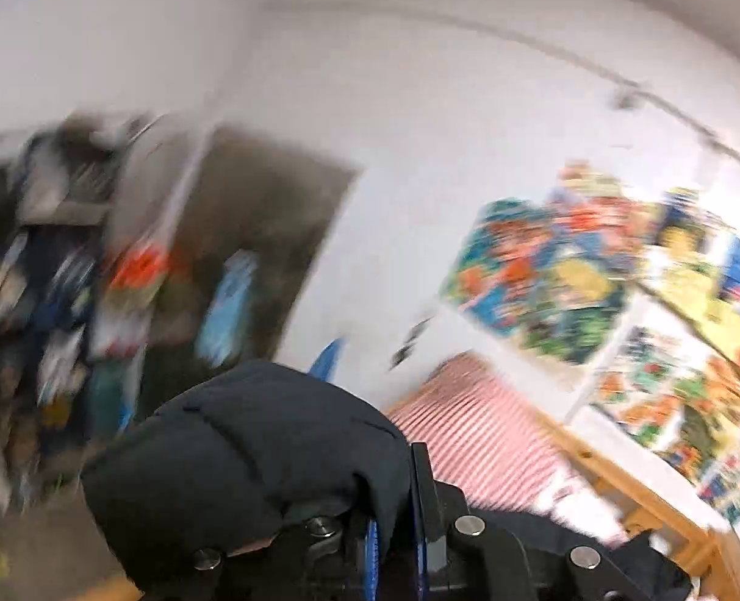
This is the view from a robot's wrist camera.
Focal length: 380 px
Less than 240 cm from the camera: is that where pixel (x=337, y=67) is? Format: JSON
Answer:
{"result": true}
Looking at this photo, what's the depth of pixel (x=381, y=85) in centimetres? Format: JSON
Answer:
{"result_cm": 122}
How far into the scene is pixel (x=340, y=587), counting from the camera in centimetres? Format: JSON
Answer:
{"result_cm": 6}
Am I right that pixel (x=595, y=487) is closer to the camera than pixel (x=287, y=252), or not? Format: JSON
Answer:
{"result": true}
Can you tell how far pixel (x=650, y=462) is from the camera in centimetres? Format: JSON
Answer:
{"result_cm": 83}
